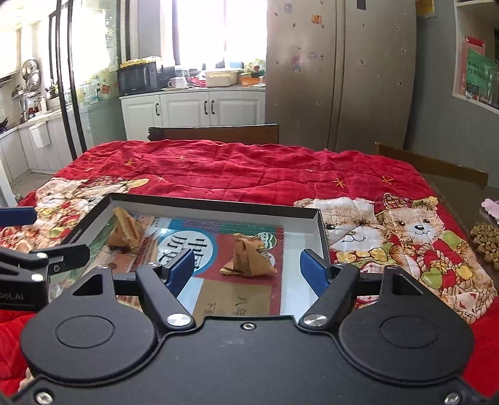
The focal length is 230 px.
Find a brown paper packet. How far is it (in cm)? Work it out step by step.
Location: (250, 260)
Endpoints: (248, 276), (251, 236)
Apparent size = √((251 − 248)² + (276 − 236)²) = 40 px
Real size ≈ 4.3 cm
Distance = focal length × real size / apparent size = 230 × 4.3 / 40 = 24.7 cm
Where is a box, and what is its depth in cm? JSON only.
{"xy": [288, 230], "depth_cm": 30.4}
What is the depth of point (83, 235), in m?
0.27
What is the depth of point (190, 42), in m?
1.89
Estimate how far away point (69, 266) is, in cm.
12.6
